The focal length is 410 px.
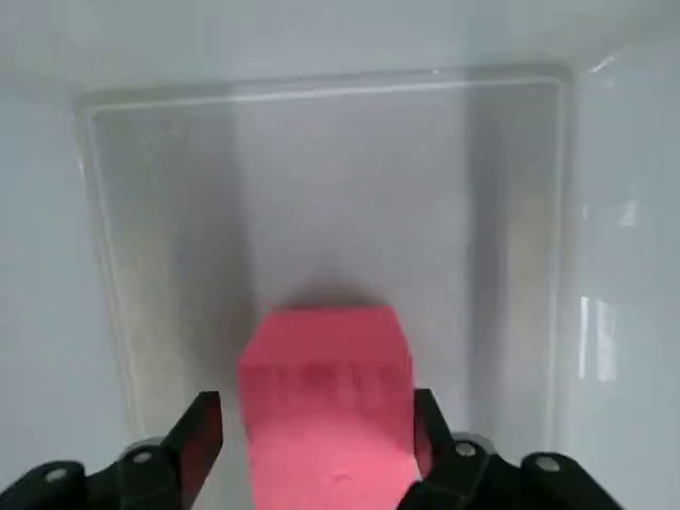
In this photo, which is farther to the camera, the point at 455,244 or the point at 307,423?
the point at 455,244

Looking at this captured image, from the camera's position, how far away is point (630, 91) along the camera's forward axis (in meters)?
0.15

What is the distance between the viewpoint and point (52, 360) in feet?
0.52

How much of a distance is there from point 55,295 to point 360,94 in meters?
0.15

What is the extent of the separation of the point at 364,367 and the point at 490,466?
0.144 feet

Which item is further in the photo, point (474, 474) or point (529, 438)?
point (529, 438)

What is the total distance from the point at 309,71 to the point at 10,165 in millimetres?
112

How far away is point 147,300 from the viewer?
191 mm

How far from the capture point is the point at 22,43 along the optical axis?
0.12 m

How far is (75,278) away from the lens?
173 mm

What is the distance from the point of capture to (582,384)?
0.18m

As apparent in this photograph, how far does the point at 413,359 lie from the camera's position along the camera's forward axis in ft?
0.64

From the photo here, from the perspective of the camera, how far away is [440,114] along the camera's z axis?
17.6 cm

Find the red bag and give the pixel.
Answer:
[324,394]

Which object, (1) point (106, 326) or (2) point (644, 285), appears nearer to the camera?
(2) point (644, 285)

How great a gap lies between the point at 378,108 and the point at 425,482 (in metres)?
0.14

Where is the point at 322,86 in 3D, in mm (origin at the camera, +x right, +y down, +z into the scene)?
(-8, -70, 168)

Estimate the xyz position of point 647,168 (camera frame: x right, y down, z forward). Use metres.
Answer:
(0.106, -0.031, 0.142)
